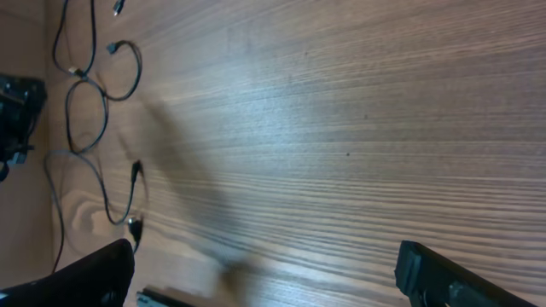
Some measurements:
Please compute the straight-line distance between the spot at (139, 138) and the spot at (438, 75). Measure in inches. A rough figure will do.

20 in.

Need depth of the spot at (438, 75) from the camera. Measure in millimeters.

283 mm.

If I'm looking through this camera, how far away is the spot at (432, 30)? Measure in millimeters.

285 mm.

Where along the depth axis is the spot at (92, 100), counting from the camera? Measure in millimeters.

622 mm.

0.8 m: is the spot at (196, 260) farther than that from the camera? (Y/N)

N.

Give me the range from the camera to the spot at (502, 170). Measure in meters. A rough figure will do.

0.26 m.

